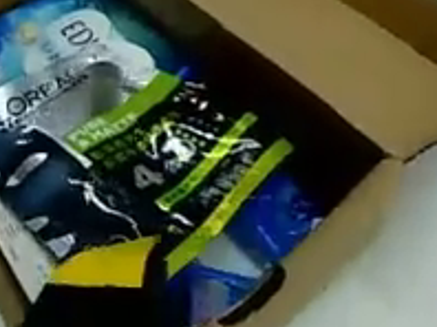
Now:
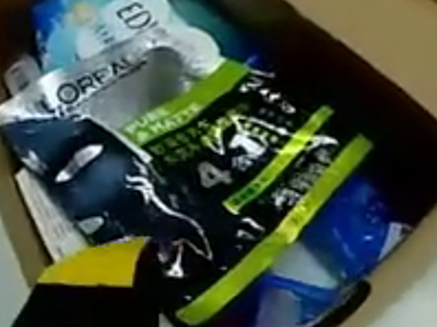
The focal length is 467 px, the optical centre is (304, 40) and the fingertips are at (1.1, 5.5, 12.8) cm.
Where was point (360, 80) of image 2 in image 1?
[280, 88]
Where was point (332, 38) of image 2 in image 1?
[254, 51]
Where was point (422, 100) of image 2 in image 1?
[335, 104]
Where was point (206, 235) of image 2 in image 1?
[139, 230]
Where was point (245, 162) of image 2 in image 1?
[175, 164]
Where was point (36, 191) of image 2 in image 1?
out of view
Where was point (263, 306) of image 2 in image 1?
[195, 294]
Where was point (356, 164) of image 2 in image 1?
[276, 164]
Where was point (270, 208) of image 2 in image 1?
[198, 205]
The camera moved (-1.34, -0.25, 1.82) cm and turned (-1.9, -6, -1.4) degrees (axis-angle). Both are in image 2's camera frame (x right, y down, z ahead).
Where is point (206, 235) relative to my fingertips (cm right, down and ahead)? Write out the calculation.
Match in image 1: (139, 230)
Lens distortion: too large to triangulate
Estimated depth: about 15.4 cm
Right of the camera: about -3.5 cm
Down from the camera: about 7.0 cm
Offset = (right, down, depth) - fingertips = (-3.5, 7.0, 15.4) - (1.1, 5.5, 12.8) = (-4.6, 1.5, 2.6) cm
Between the fingers? no
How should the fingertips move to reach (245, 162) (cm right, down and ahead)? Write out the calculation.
Match in image 1: (175, 164)
Lens distortion: too large to triangulate
Estimated depth: about 18.9 cm
Right of the camera: about -2.5 cm
Down from the camera: about 5.1 cm
Offset = (right, down, depth) - fingertips = (-2.5, 5.1, 18.9) - (1.1, 5.5, 12.8) = (-3.6, -0.4, 6.1) cm
Between the fingers? no
